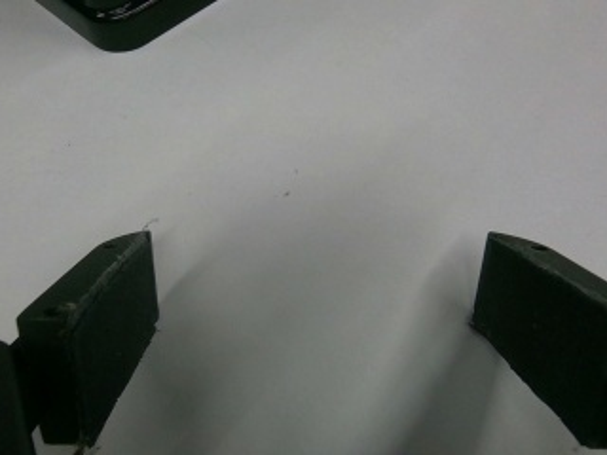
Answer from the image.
Please tell me the depth of the spot at pixel <370, 63> as seen from the camera.
[A] 9.6 centimeters
[B] 15.2 centimeters
Answer:
B
The spot at pixel <399, 27> is how far from the spot at pixel <179, 207>?
[A] 7.0 centimeters
[B] 11.1 centimeters
[C] 17.4 centimeters
Answer:
B
Relative to the camera, is the spot at pixel <110, 357> nearer than the spot at pixel <232, 158>?
[A] No
[B] Yes
Answer:
B
I'd like the distance from the camera to the spot at pixel <63, 336>.
[A] 23.6 centimeters
[B] 11.8 centimeters
[C] 5.9 centimeters
Answer:
C
Is the spot at pixel <179, 207> less than 9 centimeters out from the lens?
[A] No
[B] Yes
Answer:
A
